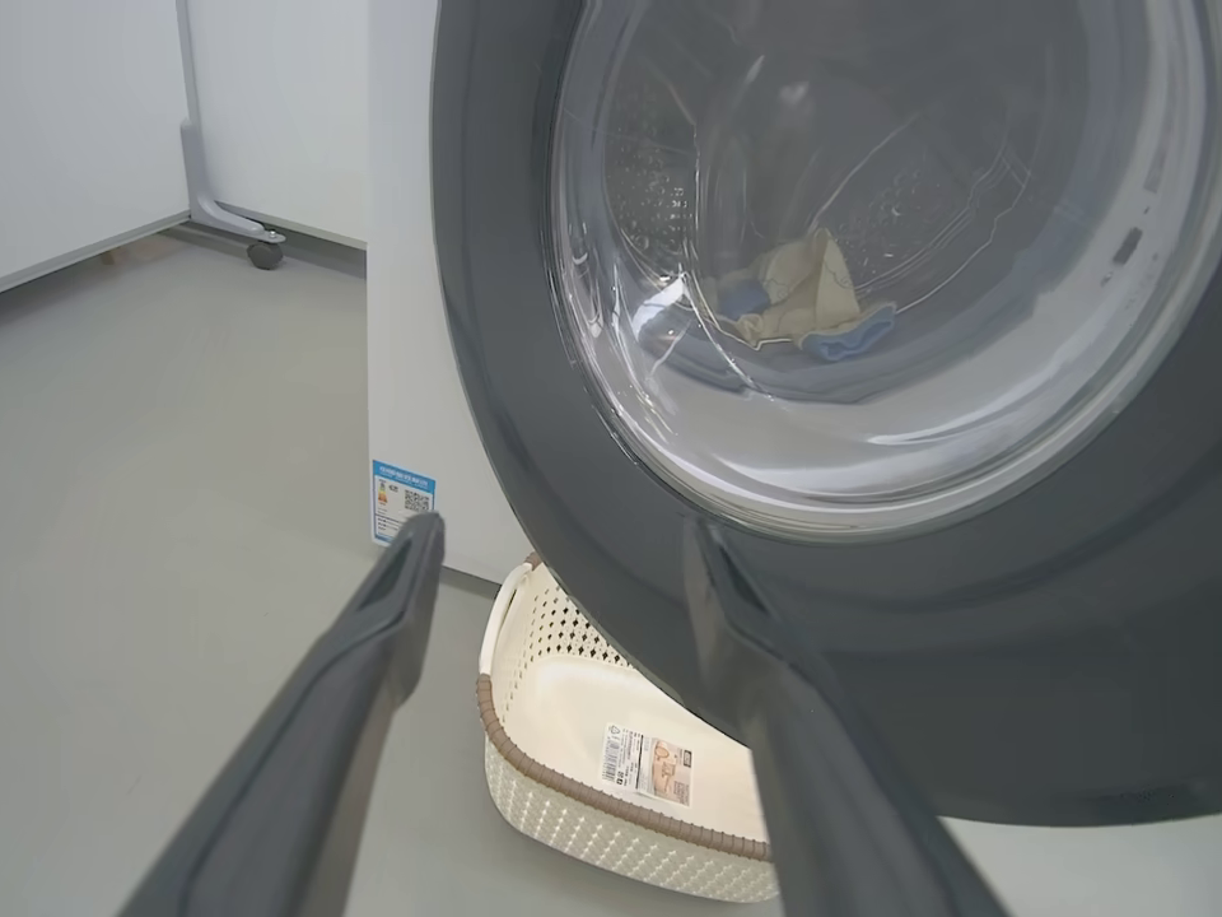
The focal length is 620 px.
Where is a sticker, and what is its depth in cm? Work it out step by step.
Position in the image: (643, 759)
Endpoints: (603, 751), (690, 779)
Size in the image = √((690 − 603)² + (779 − 751)²) = 91 px
True size ≈ 7.8 cm
Depth = focal length × true size / size in the image = 620 × 7.8 / 91 = 53.1 cm
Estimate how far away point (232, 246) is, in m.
1.176
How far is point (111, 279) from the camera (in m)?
1.057
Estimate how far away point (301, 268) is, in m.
1.201
